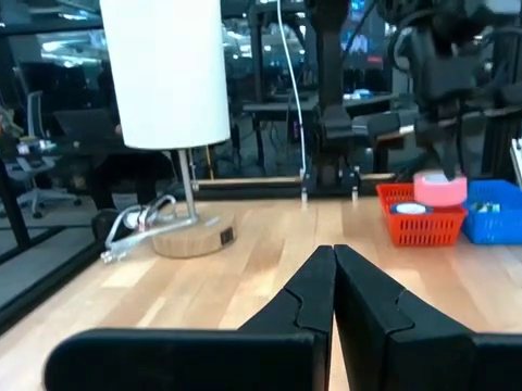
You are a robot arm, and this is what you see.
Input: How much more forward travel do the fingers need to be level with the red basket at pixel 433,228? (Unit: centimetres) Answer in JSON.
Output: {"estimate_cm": 37.5}
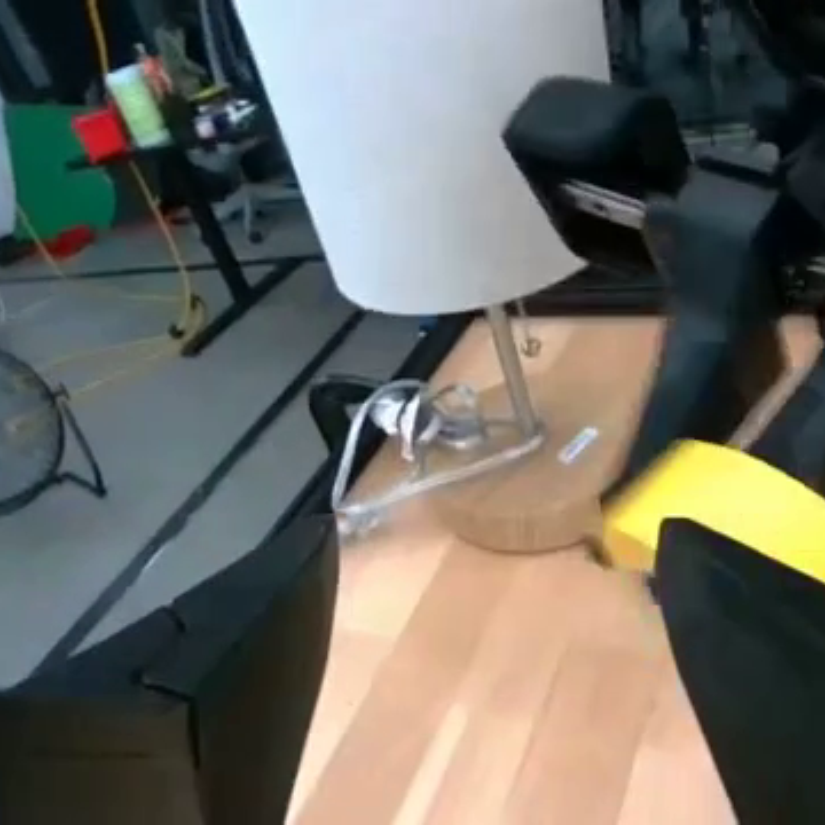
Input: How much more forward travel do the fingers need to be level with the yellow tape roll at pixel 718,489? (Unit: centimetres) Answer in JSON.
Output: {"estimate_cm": 2.7}
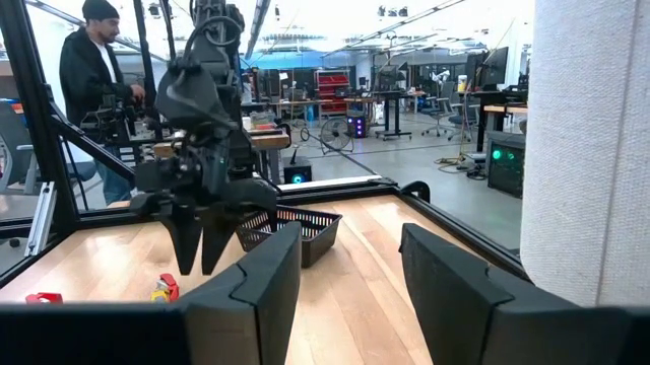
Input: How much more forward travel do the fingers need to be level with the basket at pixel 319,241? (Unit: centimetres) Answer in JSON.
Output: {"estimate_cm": 35.1}
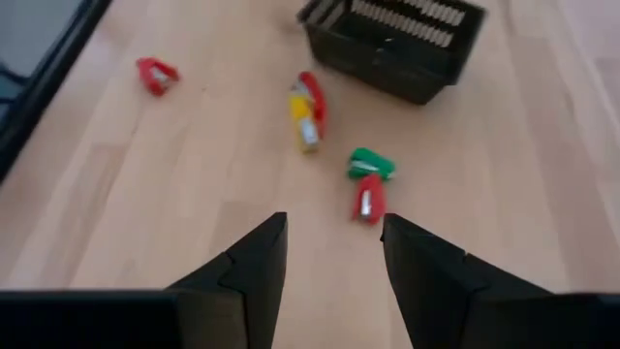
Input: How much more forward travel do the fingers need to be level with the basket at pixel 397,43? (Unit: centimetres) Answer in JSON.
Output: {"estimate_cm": 28.7}
